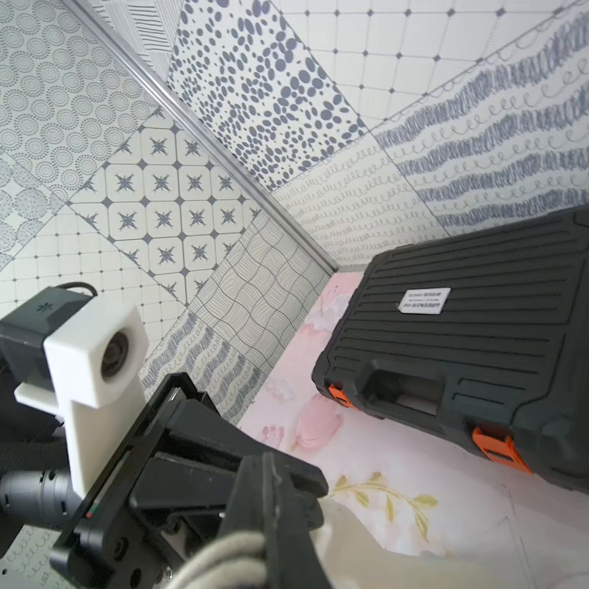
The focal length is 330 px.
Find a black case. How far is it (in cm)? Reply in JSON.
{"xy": [526, 364], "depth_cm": 30.9}
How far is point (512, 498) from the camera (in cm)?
32.2
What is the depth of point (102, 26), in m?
0.727
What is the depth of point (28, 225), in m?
0.686
